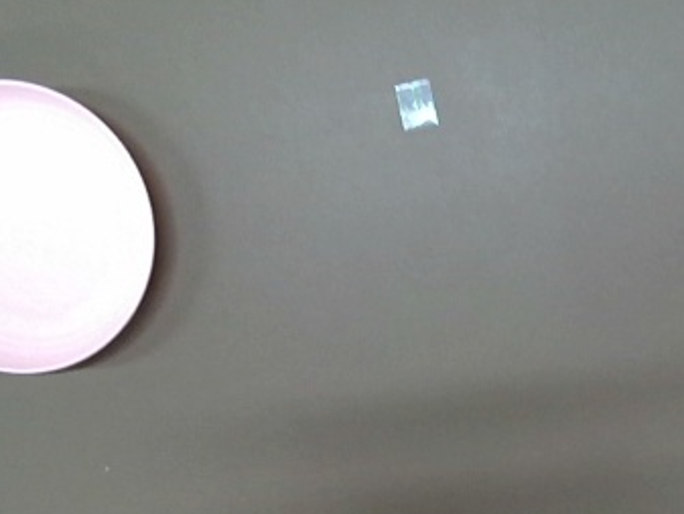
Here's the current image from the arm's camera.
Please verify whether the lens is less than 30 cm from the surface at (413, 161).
No.
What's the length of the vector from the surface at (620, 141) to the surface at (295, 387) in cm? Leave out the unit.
28.4
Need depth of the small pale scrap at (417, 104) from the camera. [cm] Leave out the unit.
54.9
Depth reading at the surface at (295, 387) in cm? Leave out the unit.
57.1
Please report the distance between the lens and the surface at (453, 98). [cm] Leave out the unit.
54.4
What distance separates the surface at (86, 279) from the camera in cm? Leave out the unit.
58.7
